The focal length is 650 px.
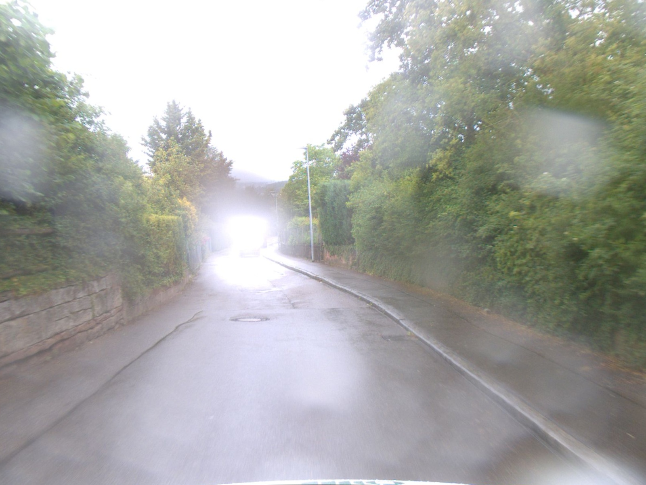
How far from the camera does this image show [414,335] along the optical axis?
10.2m

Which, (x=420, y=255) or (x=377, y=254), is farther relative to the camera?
(x=377, y=254)

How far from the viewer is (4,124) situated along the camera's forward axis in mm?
6475

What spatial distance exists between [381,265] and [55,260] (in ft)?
44.7

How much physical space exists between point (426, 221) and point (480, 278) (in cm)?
338

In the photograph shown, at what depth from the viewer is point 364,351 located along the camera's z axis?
28.8 feet

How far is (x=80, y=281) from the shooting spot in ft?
30.7

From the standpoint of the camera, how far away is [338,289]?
1953 cm

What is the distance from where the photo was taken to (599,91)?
801 centimetres

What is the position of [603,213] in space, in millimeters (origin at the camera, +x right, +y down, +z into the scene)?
(2971, -295, 6936)

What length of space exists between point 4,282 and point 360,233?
1664cm

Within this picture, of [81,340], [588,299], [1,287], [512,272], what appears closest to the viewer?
[1,287]

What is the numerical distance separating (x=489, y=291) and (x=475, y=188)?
1896 mm

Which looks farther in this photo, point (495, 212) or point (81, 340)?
point (495, 212)

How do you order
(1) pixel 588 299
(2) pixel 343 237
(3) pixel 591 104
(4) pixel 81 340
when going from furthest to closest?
(2) pixel 343 237 > (4) pixel 81 340 > (3) pixel 591 104 > (1) pixel 588 299

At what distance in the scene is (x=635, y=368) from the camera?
6580 mm

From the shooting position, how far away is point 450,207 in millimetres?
12195

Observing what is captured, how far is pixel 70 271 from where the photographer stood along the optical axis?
9.09m

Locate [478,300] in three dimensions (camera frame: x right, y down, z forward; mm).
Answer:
(2928, 1047, 12314)

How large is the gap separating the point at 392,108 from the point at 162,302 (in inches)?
287

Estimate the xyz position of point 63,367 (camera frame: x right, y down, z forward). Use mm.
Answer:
(-3177, 1457, 7977)

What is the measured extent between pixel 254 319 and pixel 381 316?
2.51 m

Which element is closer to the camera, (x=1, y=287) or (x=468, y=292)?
(x=1, y=287)
